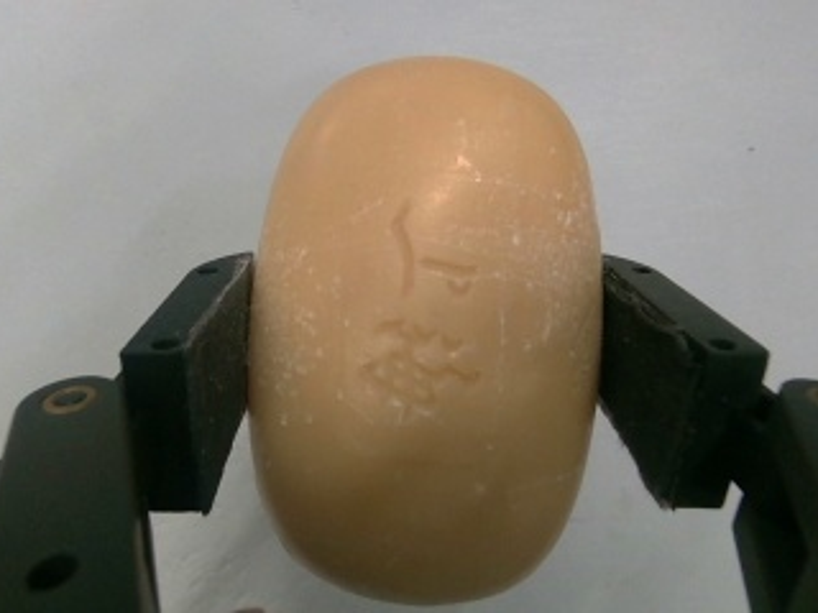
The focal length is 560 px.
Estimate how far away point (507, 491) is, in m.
0.083
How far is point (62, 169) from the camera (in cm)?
16.0
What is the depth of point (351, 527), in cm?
8.4
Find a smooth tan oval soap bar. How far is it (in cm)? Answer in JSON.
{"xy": [425, 300], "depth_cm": 8.0}
